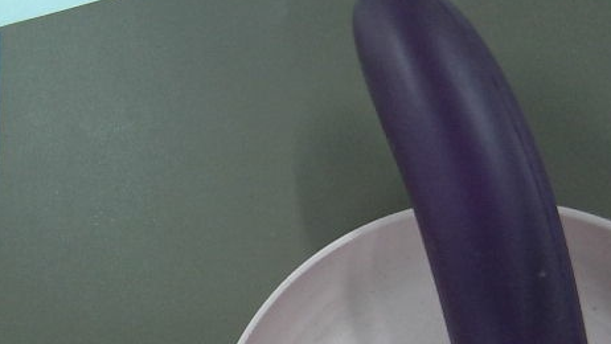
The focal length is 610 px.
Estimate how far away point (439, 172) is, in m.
0.18
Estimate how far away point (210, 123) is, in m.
0.29
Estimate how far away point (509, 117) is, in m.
0.18
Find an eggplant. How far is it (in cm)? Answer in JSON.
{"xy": [450, 115], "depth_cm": 17.8}
